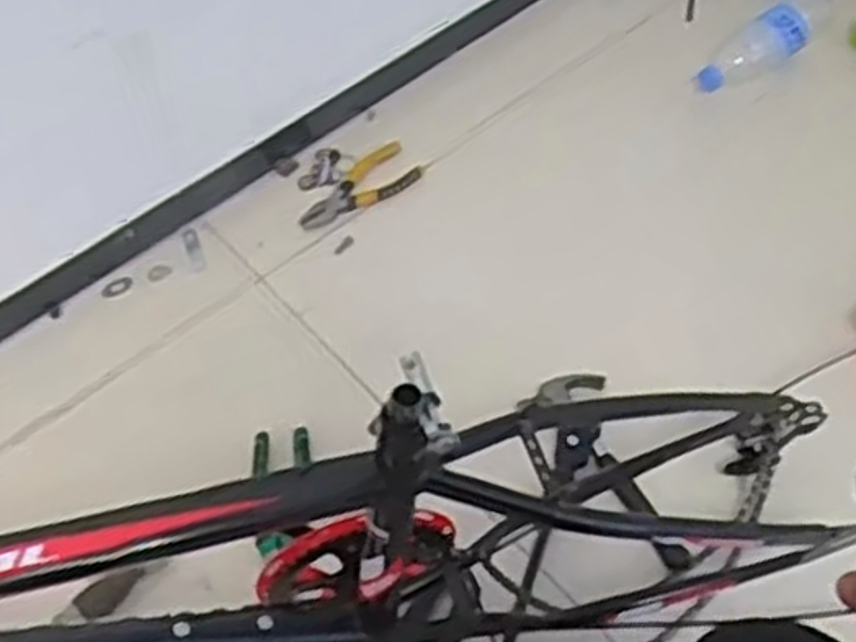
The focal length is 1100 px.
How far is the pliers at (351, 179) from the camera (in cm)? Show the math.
Edges: (301, 228), (421, 165)
Physical size parallel to the image plane ≈ 16.4 cm
Size in pixels = √((421 − 301)² + (228 − 165)²) = 136 px
Distance from the camera = focal length × physical size ÷ size in pixels = 1100 × 16.4 ÷ 136 = 132.6 cm
